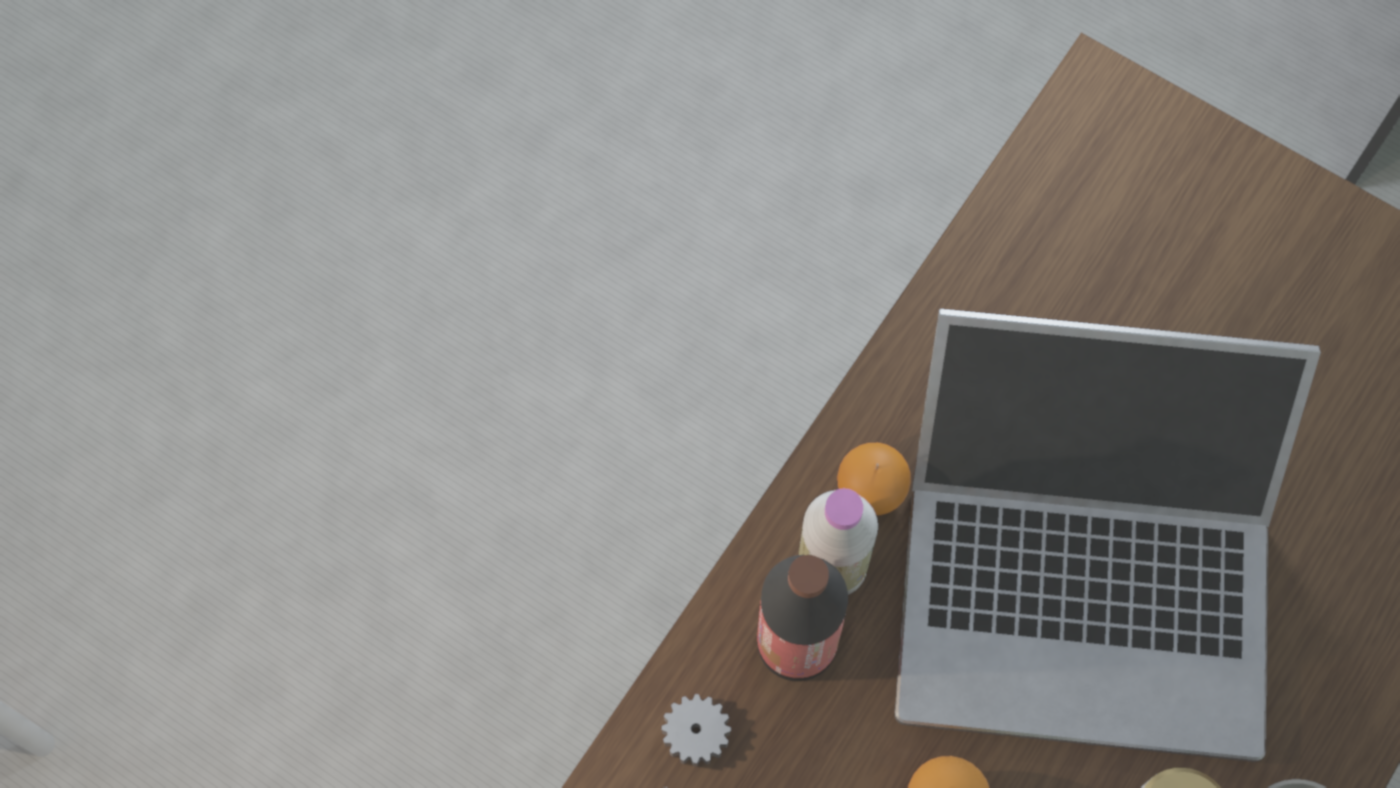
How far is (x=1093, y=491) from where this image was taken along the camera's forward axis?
5.793ft

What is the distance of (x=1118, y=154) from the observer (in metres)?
1.910

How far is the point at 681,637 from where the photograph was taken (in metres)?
1.751

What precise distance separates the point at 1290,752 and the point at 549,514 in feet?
3.323

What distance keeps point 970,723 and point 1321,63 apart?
1.320m

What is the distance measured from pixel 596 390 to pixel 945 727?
91.1 centimetres

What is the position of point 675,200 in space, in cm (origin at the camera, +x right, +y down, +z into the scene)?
(-3.1, -24.3, 260.6)

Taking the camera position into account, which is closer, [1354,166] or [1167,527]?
[1167,527]

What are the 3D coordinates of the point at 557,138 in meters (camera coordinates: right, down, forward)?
(-0.181, -0.325, 2.637)

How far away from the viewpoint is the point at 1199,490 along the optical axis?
1.754 m

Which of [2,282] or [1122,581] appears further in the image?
[2,282]

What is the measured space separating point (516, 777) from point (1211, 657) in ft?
2.998

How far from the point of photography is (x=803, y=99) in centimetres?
265.5

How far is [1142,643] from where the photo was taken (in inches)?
68.30

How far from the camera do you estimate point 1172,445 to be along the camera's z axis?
1.727 meters

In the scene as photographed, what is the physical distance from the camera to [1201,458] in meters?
1.733

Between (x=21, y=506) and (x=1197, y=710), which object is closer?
(x=1197, y=710)
